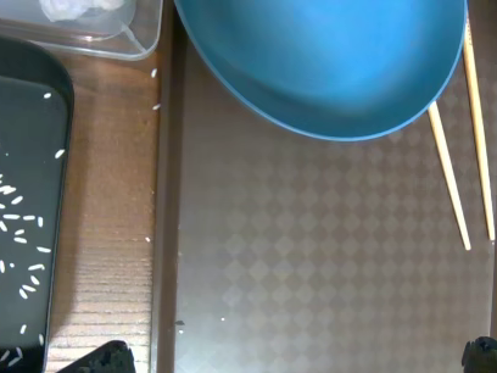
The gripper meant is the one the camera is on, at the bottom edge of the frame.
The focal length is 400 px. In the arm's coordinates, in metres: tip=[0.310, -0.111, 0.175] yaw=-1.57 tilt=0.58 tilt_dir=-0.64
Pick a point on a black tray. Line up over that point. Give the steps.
Black tray: pixel (7, 72)
Spot straight below the gripper: (196, 269)
Offset right in the picture: about -0.106 m
Offset up in the picture: about 0.115 m
Picture right, in the arm's axes = (cos(yaw), sin(yaw)) = (cos(-1.57), sin(-1.57)) = (0.001, -1.000)
Picture up, in the arm's axes = (-sin(yaw), cos(yaw)) = (1.000, 0.001)
Move = offset right * picture right + offset up * picture up = -0.106 * (0.001, -1.000) + 0.115 * (1.000, 0.001) = (0.115, 0.106) m
Goal = tip + move = (0.310, -0.111) + (0.115, 0.106) = (0.425, -0.005) m
Length of the move = sqrt(0.115^2 + 0.106^2) = 0.156 m
Lined up already (within 0.02 m)? 0.156 >= 0.02, so no
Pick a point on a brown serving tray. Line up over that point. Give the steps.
Brown serving tray: pixel (324, 299)
Spot straight below the gripper: (196, 269)
Offset right in the picture: about 0.094 m
Offset up in the picture: about -0.025 m
Picture right, in the arm's axes = (cos(yaw), sin(yaw)) = (cos(-1.57), sin(-1.57)) = (0.001, -1.000)
Picture up, in the arm's axes = (-sin(yaw), cos(yaw)) = (1.000, 0.001)
Move = offset right * picture right + offset up * picture up = 0.094 * (0.001, -1.000) + (-0.025) * (1.000, 0.001) = (-0.025, -0.094) m
Goal = tip + move = (0.310, -0.111) + (-0.025, -0.094) = (0.285, -0.205) m
Length of the move = sqrt((-0.025)^2 + (-0.094)^2) = 0.097 m
Lined up already (within 0.02 m)? 0.097 >= 0.02, so no
